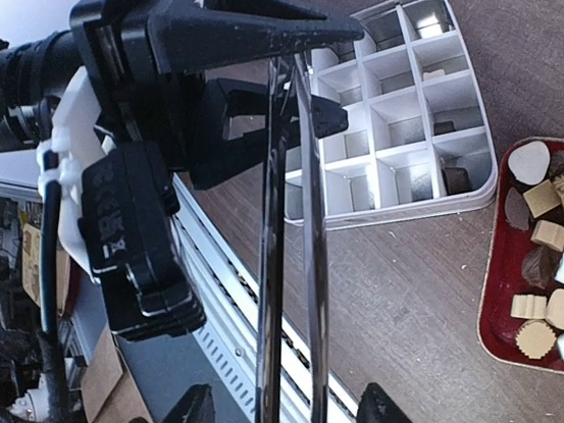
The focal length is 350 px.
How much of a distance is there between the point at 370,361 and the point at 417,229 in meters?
0.124

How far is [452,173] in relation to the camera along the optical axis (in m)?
0.231

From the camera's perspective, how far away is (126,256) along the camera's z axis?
0.070 metres

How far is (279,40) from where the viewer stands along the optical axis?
0.109 metres

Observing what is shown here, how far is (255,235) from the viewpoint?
38.6 cm

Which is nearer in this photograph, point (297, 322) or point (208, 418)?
point (208, 418)

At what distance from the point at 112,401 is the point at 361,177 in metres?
0.606

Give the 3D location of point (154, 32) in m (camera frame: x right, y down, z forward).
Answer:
(-0.039, -0.055, 0.092)

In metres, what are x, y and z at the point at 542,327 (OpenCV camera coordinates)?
(0.183, 0.081, 0.186)

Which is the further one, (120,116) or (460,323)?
(460,323)

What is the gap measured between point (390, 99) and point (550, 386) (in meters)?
0.263

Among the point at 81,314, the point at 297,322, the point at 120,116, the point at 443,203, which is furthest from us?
the point at 81,314

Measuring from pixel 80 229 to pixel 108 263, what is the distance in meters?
0.014

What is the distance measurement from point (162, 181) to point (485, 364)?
0.885 feet

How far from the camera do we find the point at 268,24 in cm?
10.5

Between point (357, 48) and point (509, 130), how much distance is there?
0.147 metres

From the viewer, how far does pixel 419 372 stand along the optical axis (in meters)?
0.256

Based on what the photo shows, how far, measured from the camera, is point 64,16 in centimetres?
48.5

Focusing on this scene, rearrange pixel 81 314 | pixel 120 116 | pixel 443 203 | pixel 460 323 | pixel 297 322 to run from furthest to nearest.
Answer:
pixel 81 314
pixel 297 322
pixel 460 323
pixel 443 203
pixel 120 116

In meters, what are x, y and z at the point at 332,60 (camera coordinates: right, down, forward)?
(0.048, -0.143, 0.305)

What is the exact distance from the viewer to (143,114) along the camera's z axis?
11.8 centimetres

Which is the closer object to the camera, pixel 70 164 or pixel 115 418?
pixel 70 164

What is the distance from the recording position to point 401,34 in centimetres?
27.6
